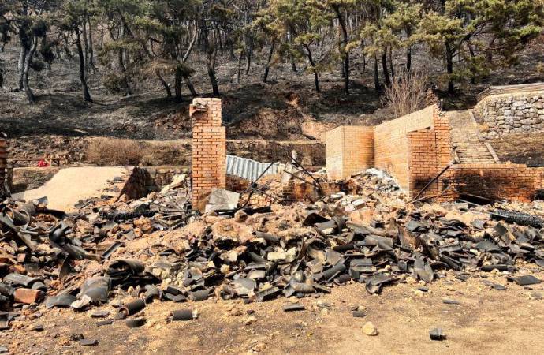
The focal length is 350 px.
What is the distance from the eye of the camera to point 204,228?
16.5ft

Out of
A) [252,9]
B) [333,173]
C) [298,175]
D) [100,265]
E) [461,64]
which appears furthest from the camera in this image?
[252,9]

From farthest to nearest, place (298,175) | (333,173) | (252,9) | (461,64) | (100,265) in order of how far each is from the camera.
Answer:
(252,9), (461,64), (333,173), (298,175), (100,265)

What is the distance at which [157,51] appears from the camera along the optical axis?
34.0 meters

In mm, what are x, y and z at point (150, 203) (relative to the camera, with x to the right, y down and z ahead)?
(-2761, 599, 8047)

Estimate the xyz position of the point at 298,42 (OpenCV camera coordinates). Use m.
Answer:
(1.92, -9.85, 25.86)

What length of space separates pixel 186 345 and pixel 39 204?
20.9 ft

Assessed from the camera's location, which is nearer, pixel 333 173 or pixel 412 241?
pixel 412 241

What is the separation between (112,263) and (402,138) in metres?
6.42

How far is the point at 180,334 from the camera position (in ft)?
9.98

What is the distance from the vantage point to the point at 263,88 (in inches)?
1188

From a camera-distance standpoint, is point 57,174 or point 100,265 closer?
point 100,265

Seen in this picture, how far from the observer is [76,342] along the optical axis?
2.98 meters

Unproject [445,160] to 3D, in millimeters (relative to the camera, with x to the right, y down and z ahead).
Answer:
(3738, -364, 7633)

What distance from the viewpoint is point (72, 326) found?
11.0ft

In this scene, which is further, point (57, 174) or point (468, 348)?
point (57, 174)

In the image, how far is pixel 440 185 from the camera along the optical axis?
25.1 feet

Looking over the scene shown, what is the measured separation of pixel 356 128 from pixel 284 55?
20237 millimetres

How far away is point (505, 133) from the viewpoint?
18188 millimetres

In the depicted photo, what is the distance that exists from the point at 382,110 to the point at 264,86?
10.6 metres

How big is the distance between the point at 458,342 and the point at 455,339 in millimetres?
55

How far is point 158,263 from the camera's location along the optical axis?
439 centimetres

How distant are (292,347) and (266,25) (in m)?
27.4
